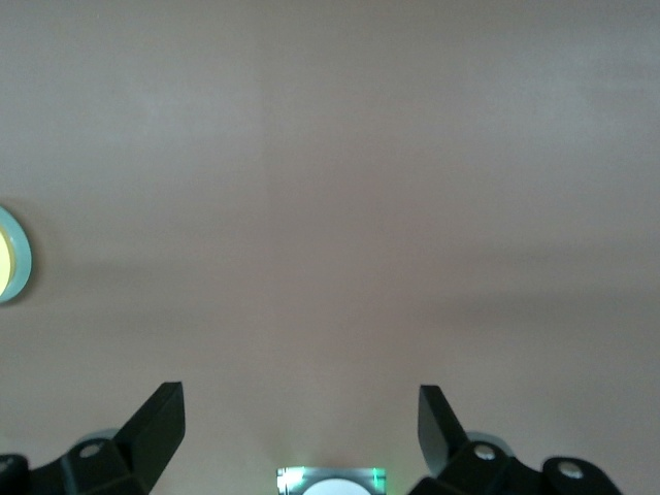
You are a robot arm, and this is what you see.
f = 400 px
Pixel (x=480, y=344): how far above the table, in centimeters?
It's 0.0cm up.
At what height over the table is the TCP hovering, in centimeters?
I'd estimate 45.7cm.
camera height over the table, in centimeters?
It's 60.4cm up.
